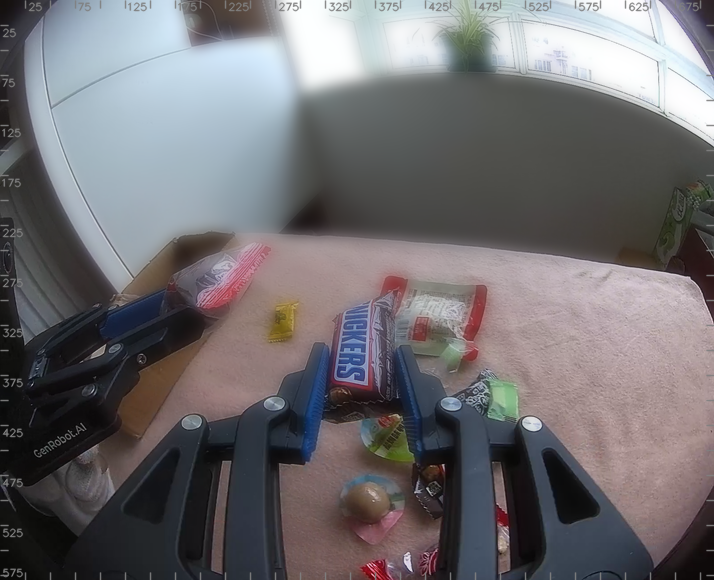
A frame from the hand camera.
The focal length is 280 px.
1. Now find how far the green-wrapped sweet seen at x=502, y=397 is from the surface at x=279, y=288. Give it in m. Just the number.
0.254
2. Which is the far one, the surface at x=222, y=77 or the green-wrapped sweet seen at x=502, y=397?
surface at x=222, y=77
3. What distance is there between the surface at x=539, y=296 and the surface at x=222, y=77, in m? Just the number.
0.682
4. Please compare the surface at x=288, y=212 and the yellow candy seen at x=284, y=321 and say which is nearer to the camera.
yellow candy seen at x=284, y=321
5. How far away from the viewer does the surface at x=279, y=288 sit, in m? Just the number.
0.311
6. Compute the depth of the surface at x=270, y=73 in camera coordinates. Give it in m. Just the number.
0.533
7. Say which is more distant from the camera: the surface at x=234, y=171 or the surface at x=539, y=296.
surface at x=234, y=171
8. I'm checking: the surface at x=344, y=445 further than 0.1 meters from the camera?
Yep.
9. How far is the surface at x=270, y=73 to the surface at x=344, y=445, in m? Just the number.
0.776
